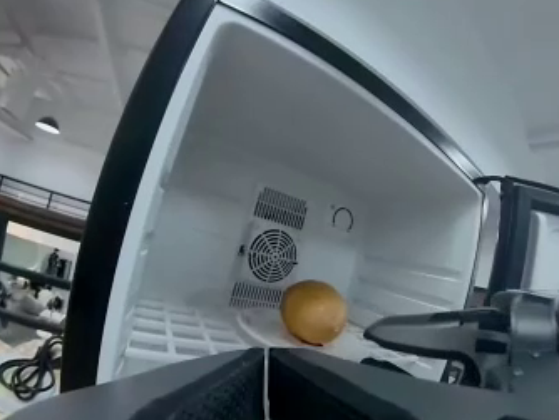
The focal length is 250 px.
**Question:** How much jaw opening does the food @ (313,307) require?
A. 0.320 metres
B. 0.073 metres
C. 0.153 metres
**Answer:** B. 0.073 metres

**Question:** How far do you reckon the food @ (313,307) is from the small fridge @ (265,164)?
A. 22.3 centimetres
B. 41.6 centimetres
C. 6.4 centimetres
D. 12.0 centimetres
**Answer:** A. 22.3 centimetres

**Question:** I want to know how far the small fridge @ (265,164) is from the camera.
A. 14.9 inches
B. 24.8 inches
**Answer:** A. 14.9 inches

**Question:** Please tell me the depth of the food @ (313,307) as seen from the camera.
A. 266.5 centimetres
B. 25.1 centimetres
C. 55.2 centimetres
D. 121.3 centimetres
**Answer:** B. 25.1 centimetres

